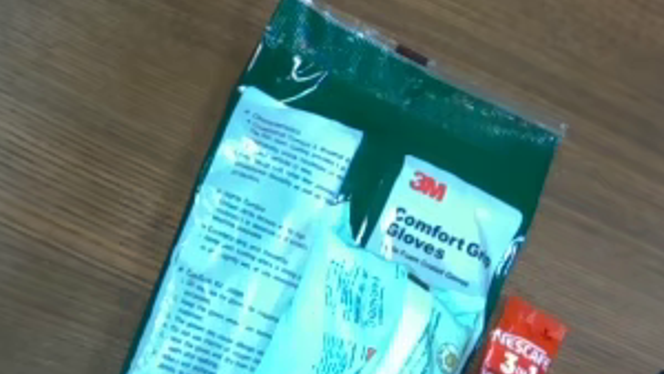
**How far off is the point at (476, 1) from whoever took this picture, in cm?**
33.9

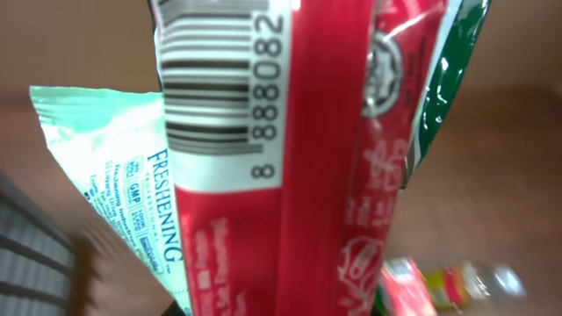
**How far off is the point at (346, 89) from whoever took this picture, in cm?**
5.9

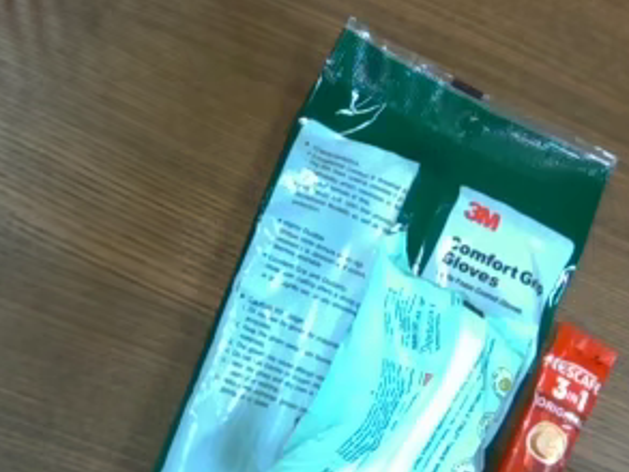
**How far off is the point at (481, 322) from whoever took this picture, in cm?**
26.6

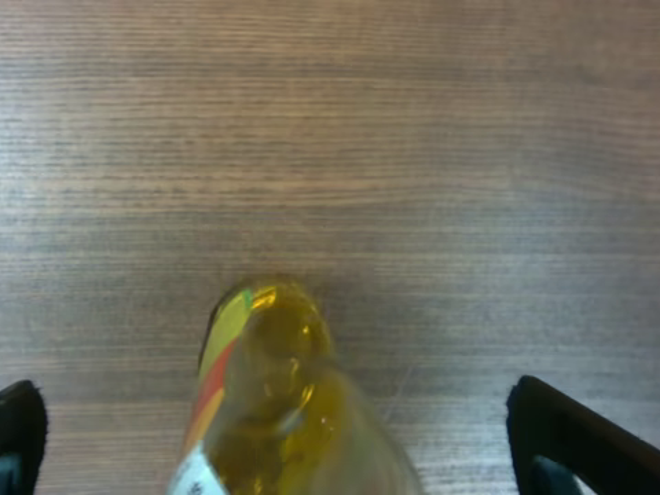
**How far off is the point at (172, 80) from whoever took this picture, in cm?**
17.2

